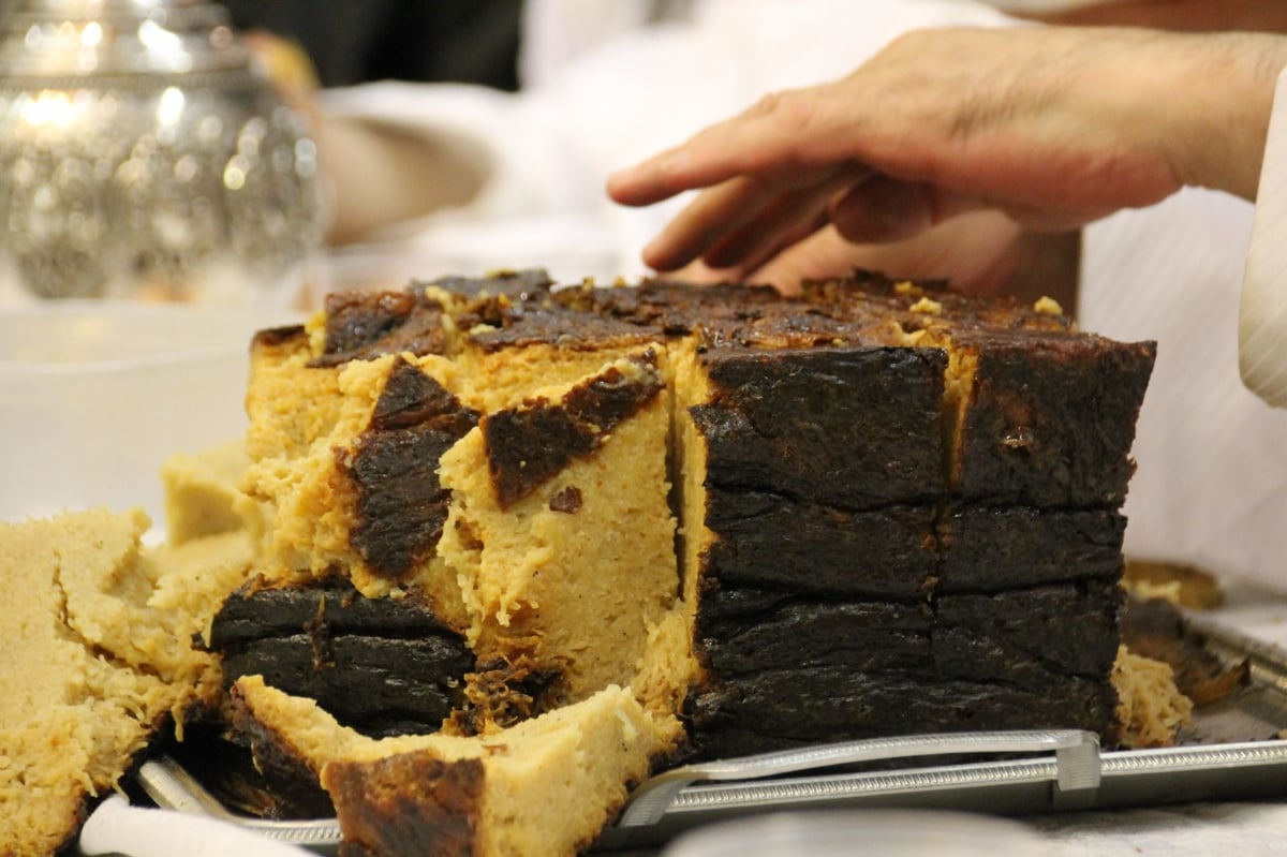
Query: Distance of the stack of kugel slices at (x=688, y=510) from the lens? Reply in plain English.
Result: In camera coordinates, the stack of kugel slices at (x=688, y=510) has a depth of 61.0 cm.
